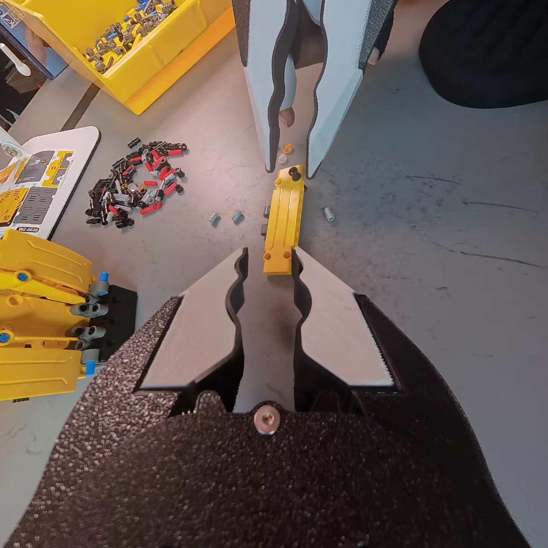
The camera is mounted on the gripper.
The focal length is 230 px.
**Question:** Order the point at (x=203, y=387) and the point at (x=9, y=386) by distance to the camera: which is closest?
[1] the point at (x=203, y=387)
[2] the point at (x=9, y=386)
**Answer:** 1

**Question:** Give the depth of the point at (x=284, y=78) relative to the camera.
[1] 17 centimetres
[2] 31 centimetres
**Answer:** 1

**Question:** In terms of distance to the camera, which is greater: the point at (x=45, y=216) or the point at (x=250, y=405)?
[1] the point at (x=45, y=216)
[2] the point at (x=250, y=405)
**Answer:** 1

**Question:** The point at (x=136, y=6): less than 17 centimetres from camera?
[1] No
[2] Yes
**Answer:** 1

**Question:** Tell me the distance from the viewpoint to the point at (x=378, y=87).
[1] 21 centimetres
[2] 10 centimetres
**Answer:** 1

**Question:** I want to know how far the point at (x=284, y=78) is from the point at (x=378, y=87).
[1] 10 centimetres
[2] 16 centimetres
**Answer:** 1

